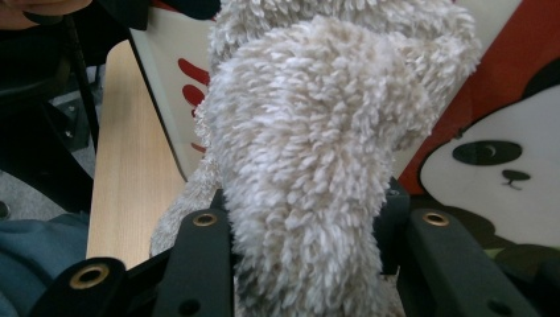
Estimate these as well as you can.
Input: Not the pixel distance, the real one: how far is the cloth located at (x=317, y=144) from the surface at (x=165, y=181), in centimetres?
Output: Around 22.6 centimetres.
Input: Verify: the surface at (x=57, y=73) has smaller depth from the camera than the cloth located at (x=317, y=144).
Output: no
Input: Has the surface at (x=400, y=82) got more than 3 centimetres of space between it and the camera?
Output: yes
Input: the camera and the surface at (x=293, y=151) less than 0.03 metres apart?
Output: no
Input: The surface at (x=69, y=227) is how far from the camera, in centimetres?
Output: Around 30.7 centimetres.
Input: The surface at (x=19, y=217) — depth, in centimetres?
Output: Maybe 110.0 centimetres.
